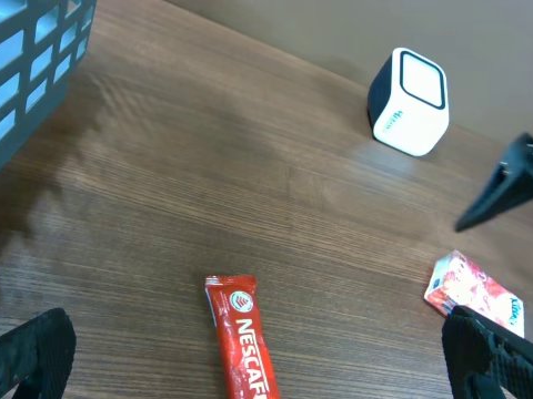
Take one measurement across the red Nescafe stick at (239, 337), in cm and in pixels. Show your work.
Physical size ≈ 2.4 cm
Endpoints: (220, 342), (261, 333)
Size in the image = √((261 - 220)² + (342 - 333)²) = 42 px
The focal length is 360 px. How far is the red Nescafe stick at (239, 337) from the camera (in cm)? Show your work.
Depth = focal length × physical size / size in the image = 360 × 2.4 / 42 = 20.6 cm
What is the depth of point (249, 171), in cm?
32.5
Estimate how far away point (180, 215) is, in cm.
26.1
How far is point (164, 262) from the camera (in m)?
0.230
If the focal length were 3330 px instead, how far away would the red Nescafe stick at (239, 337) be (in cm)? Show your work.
Depth = focal length × physical size / size in the image = 3330 × 2.4 / 42 = 190.3 cm
